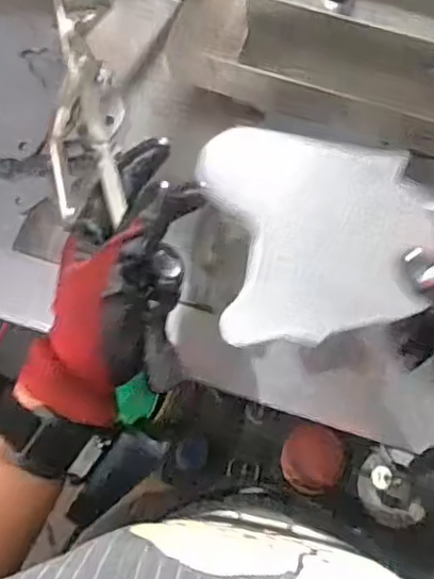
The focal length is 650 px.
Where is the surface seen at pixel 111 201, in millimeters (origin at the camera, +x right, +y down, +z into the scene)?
(-66, -56, 412)

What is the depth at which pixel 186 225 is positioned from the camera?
1.985 ft

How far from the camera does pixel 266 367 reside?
0.580m

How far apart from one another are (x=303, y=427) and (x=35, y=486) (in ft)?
0.958

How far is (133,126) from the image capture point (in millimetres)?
644

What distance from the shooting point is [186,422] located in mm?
632

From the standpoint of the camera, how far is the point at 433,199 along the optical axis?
390mm

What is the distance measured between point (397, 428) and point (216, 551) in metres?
0.306

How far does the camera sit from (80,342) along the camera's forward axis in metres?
0.382

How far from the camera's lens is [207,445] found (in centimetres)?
63.1

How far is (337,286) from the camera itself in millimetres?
397

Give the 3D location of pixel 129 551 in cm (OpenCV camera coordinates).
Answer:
(-3.9, 11.9, 31.2)

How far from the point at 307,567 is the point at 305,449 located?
0.998 ft

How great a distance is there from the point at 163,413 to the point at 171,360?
22.1 cm

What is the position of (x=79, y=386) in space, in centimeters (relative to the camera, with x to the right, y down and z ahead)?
(-7.9, 5.5, 39.2)

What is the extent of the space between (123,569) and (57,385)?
120mm

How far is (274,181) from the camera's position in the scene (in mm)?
403

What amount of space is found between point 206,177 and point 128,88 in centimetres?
29.3
